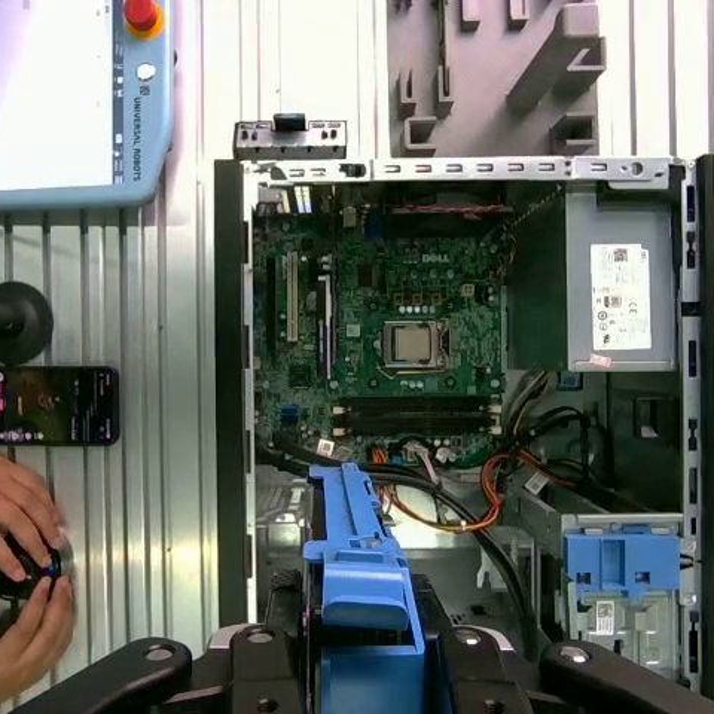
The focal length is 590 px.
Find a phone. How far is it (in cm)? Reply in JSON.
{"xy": [39, 405], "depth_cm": 58.7}
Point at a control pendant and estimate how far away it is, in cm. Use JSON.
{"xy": [55, 88], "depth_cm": 56.6}
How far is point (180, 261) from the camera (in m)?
0.594
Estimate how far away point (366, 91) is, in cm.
59.0
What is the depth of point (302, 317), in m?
0.570
